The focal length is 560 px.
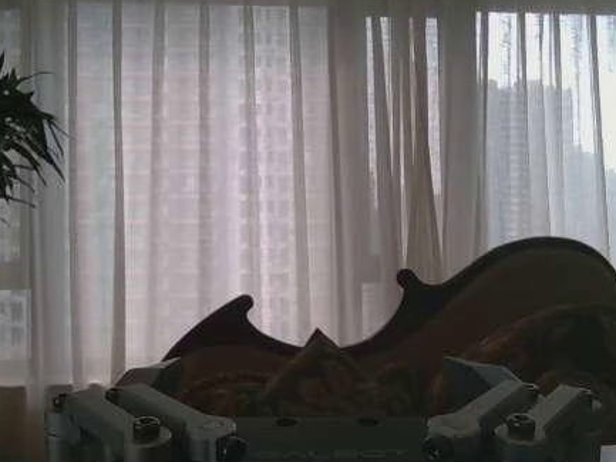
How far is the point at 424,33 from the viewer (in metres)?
2.591

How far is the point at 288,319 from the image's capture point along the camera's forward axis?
2.450 meters

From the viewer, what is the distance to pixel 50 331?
7.627 ft

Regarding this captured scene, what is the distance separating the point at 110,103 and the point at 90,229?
1.827 ft

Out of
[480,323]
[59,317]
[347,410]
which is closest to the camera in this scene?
[347,410]

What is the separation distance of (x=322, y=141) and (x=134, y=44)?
0.925 m

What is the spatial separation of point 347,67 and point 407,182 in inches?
23.01

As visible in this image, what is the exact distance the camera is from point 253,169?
2.461 m

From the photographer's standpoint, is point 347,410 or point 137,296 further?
point 137,296

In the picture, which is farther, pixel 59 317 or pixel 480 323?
pixel 59 317

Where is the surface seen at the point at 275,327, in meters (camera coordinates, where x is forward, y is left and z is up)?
(2.419, 0.145, -0.419)

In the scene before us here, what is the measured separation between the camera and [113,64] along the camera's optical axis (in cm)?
240.0

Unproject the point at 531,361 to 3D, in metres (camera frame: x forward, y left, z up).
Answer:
(1.654, -0.653, -0.384)

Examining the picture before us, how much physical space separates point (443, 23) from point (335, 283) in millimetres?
1305

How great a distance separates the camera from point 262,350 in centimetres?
180.8

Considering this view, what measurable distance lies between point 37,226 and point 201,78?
954mm

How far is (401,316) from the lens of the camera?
1913mm

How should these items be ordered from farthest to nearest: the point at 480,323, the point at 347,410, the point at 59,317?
the point at 59,317 → the point at 480,323 → the point at 347,410

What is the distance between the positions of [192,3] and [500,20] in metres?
1.421

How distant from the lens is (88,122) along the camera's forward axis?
2381 mm

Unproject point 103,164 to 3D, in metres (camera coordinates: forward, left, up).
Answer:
(2.380, 0.888, 0.291)

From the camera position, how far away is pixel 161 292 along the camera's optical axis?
238.6cm

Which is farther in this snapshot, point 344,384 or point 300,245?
point 300,245
